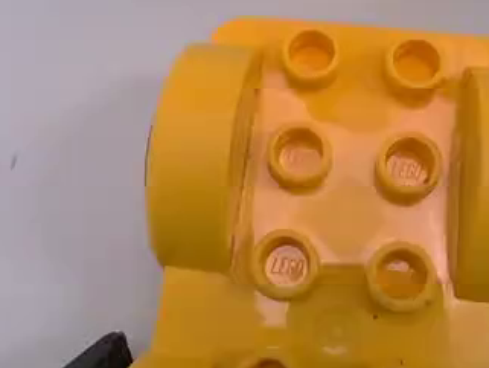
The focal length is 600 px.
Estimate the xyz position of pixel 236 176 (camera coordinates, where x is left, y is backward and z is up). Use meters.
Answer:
(0.001, -0.083, 0.001)

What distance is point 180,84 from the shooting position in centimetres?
8.2

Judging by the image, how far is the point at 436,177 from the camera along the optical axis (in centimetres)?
8.1

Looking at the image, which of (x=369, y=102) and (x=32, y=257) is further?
(x=32, y=257)

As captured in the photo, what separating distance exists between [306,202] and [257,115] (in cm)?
1.5

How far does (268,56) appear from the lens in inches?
3.67

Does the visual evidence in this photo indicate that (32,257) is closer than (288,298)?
No

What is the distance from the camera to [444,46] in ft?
0.30

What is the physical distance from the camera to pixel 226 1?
12.7 centimetres

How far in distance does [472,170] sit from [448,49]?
24 mm

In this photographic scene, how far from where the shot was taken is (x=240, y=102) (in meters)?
0.08

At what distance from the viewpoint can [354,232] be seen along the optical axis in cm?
8.3

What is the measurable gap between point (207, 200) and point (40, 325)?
4.9 cm

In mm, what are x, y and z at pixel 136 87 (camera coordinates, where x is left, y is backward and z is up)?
(22, -123, 20)

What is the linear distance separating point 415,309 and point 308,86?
0.117 feet

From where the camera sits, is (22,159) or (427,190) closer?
(427,190)

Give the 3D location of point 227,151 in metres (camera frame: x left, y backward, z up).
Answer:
(0.002, -0.078, 0.004)

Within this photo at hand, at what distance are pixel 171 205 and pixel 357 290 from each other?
0.03 metres

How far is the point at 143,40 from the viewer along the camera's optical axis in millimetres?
126

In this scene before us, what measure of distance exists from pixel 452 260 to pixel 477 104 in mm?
21

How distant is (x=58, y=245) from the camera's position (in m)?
0.12
